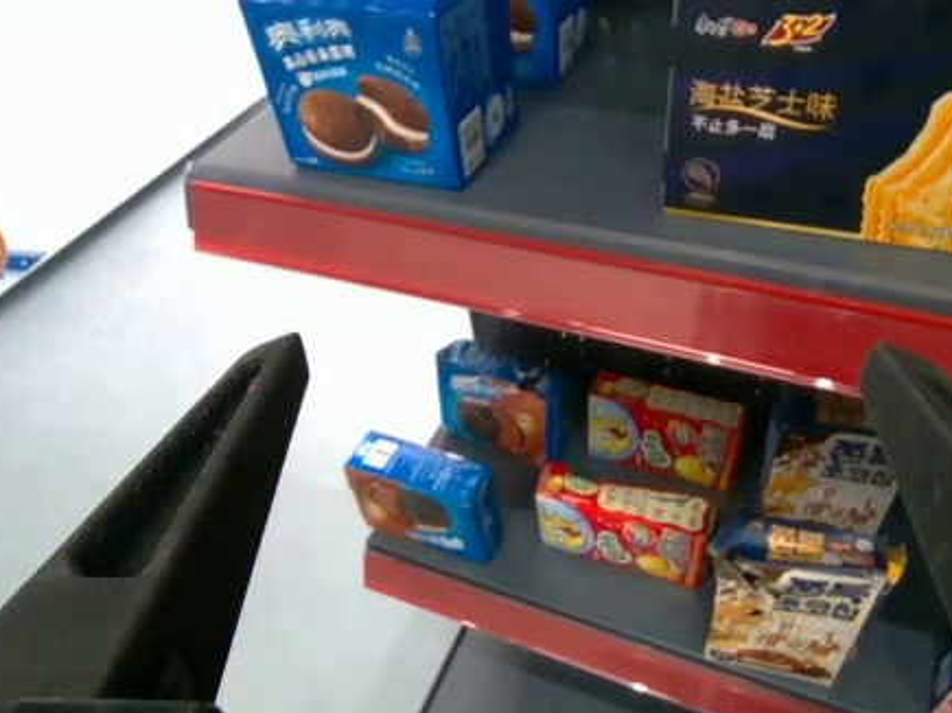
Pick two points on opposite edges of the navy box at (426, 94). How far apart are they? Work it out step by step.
Real size ≈ 12.4 cm
Edge pixels: (270, 94), (513, 94)
Size in pixels = 513 - 270 = 243 px
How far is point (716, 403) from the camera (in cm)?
62.9
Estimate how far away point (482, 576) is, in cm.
64.7
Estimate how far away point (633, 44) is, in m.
0.454
